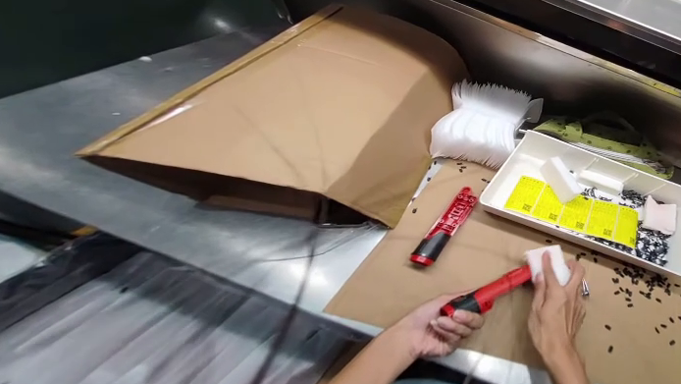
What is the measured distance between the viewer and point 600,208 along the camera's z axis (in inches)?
19.30

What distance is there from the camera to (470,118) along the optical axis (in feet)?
1.825

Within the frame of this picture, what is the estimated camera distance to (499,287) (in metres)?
0.456

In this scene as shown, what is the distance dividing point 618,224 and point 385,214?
1.267 ft

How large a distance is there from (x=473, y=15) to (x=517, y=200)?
0.448 m

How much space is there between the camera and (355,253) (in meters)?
0.578

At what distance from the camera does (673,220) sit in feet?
1.391

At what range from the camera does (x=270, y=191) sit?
65.8 centimetres

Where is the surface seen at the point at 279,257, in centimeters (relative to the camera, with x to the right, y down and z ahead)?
(-6.5, 11.0, 60.0)

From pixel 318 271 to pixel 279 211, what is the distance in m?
0.133

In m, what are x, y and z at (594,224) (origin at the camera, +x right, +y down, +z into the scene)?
(0.379, 0.106, 0.482)

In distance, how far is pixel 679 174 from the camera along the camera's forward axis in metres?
0.505

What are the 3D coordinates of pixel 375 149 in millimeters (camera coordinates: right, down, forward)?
(30, -71, 507)

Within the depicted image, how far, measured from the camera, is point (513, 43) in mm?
504

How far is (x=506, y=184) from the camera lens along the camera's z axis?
0.562m

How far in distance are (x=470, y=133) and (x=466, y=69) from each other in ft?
0.790

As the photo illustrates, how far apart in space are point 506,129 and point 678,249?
1.375 ft
